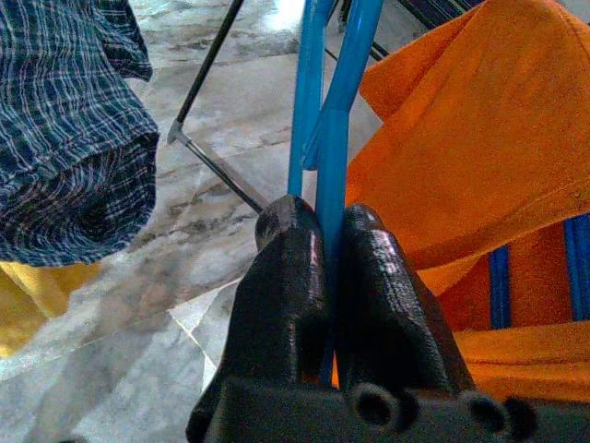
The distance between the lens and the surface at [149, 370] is 69.8 cm.
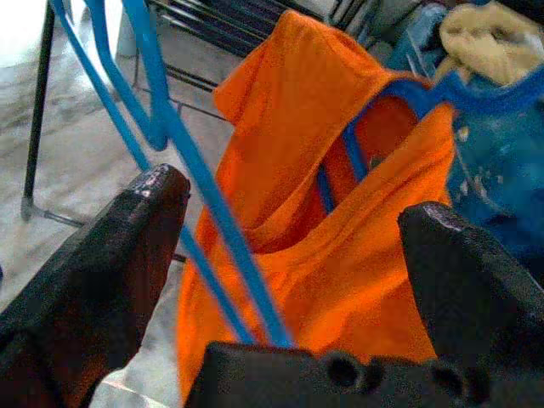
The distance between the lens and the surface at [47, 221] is 80.3 cm.
